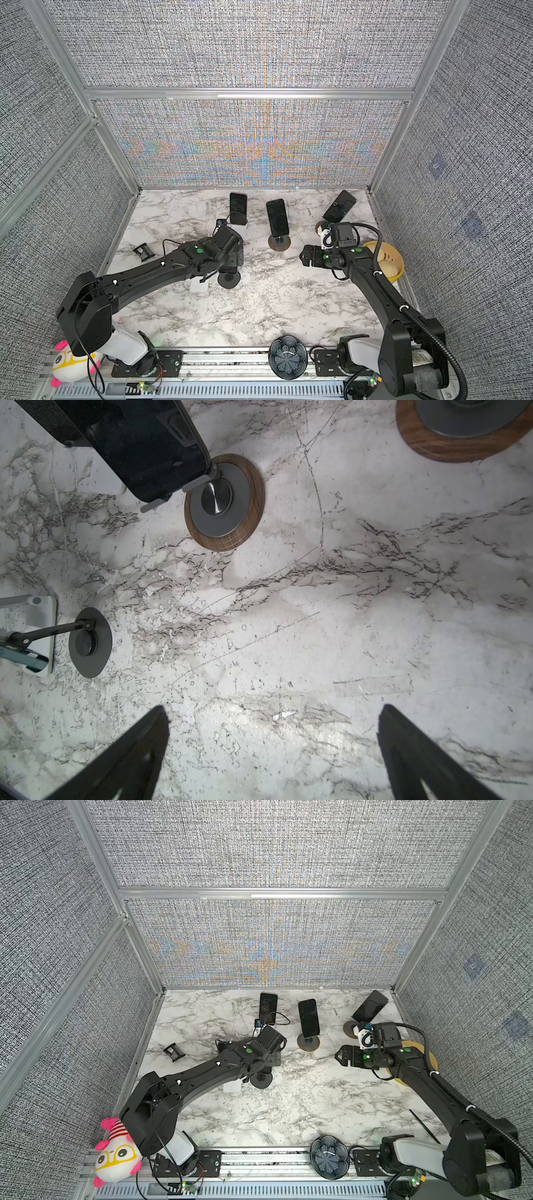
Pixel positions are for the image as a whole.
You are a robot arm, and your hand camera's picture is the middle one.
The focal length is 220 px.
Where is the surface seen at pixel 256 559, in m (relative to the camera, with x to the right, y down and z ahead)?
(-0.009, -0.038, 0.218)

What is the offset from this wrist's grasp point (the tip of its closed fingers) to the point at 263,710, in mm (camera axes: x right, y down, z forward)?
(-4, 50, 117)

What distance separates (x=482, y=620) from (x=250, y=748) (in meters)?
0.21

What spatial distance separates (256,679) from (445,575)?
0.577 ft

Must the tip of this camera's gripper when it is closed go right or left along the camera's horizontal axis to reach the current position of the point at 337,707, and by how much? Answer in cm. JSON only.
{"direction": "right", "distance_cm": 5.8}

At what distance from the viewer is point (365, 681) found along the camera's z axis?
179 millimetres

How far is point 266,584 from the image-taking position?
8.41 inches

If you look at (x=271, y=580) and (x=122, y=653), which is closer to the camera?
(x=271, y=580)

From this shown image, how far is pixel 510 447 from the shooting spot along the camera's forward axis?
147 millimetres

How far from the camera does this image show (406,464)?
17.1 cm

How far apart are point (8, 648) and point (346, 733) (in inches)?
12.92

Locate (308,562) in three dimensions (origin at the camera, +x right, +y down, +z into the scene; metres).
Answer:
(0.038, -0.032, 0.198)

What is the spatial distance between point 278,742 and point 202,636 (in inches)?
4.70

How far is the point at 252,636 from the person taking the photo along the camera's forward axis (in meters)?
0.22

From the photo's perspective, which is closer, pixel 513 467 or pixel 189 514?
pixel 513 467

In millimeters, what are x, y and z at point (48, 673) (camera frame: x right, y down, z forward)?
(-310, 98, 330)

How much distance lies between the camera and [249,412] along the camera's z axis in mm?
223

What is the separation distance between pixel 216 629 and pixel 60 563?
28.3cm

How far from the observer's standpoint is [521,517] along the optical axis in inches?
5.71

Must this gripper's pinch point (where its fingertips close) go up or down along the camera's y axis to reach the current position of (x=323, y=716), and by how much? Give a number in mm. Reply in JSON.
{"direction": "down", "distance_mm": 45}

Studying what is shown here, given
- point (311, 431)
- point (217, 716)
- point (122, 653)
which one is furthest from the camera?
point (122, 653)

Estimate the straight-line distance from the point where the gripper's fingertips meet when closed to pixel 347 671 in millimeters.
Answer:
110

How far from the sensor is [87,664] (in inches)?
12.02

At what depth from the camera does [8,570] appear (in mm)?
391

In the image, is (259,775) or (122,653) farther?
(122,653)

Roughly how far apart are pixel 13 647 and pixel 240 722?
23.9cm

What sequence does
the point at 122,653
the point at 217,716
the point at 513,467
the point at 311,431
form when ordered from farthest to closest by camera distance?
1. the point at 122,653
2. the point at 217,716
3. the point at 311,431
4. the point at 513,467
